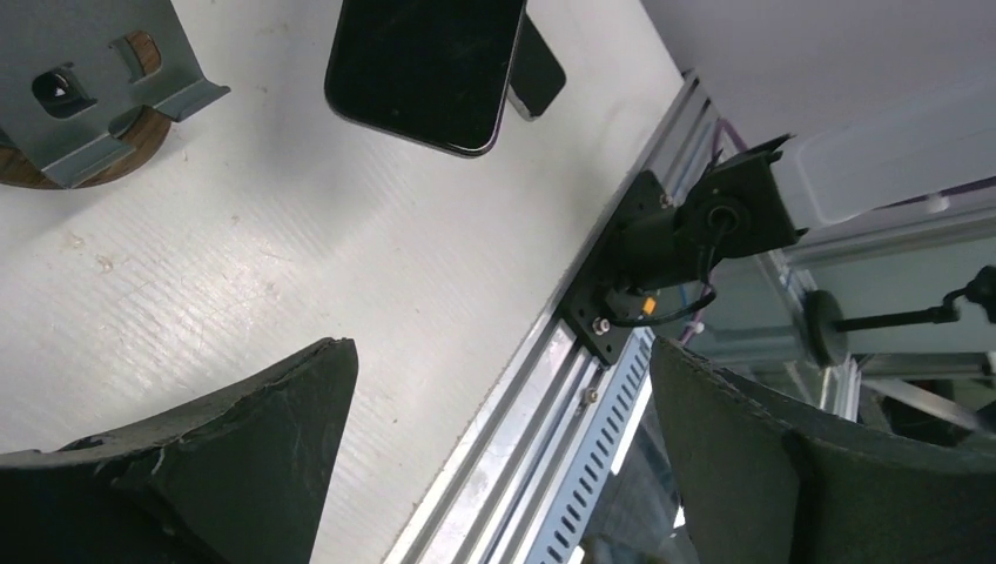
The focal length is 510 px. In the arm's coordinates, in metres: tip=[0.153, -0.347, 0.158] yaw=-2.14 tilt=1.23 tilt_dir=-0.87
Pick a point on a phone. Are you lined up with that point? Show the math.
Phone: pixel (423, 52)
Spot straight below the gripper: (315, 375)
Gap right in the image ≈ -0.009 m (measured parallel to the ground, though from here the point appears right of the landing spot)
Gap up in the image ≈ 0.119 m
Image right, in the arm's axes = (cos(yaw), sin(yaw)) = (cos(-2.14), sin(-2.14)) = (-0.539, -0.842)
Image up, in the arm's axes = (-sin(yaw), cos(yaw)) = (0.842, -0.539)
Move = gap right × image right + gap up × image up = -0.009 × (-0.539, -0.842) + 0.119 × (0.842, -0.539) = (0.105, -0.057) m
Goal = tip + move = (0.153, -0.347) + (0.105, -0.057) = (0.258, -0.404) m
Distance to move = √(0.105² + (-0.057)²) = 0.119 m
Lined up (within 0.02 m)? 0.119 ≥ 0.02, so no
